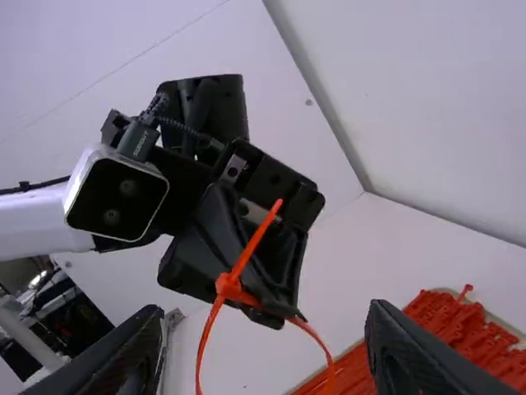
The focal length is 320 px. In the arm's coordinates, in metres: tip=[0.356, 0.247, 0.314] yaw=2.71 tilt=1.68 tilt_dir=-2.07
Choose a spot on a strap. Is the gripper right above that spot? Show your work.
Strap: pixel (228, 290)
Spot straight below the gripper: below the picture
Gap right in the picture ≈ -0.017 m
Gap up in the picture ≈ 0.029 m
Picture right, in the arm's axes = (cos(yaw), sin(yaw)) = (cos(2.71), sin(2.71)) = (-0.908, 0.418)
Picture up, in the arm's axes = (-sin(yaw), cos(yaw)) = (-0.418, -0.908)
Move = gap right * picture right + gap up * picture up = -0.017 * (-0.908, 0.418) + 0.029 * (-0.418, -0.908) = (0.003, -0.033) m
Goal = tip + move = (0.356, 0.247) + (0.003, -0.033) = (0.359, 0.214) m
Distance to move = sqrt(0.003^2 + (-0.033)^2) = 0.033 m
Lined up (within 0.02 m)? 0.033 >= 0.02, so no
